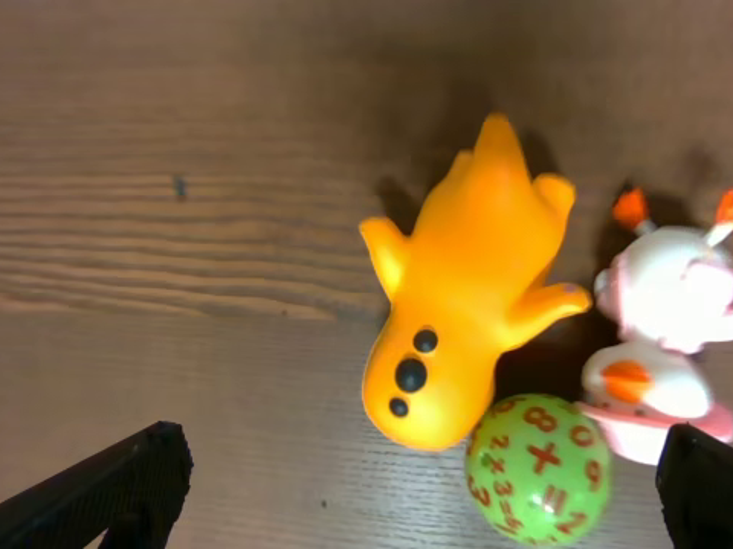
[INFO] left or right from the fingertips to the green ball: Right
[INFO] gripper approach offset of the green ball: 0.077 m
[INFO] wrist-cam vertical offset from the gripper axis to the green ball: 0.082 m down
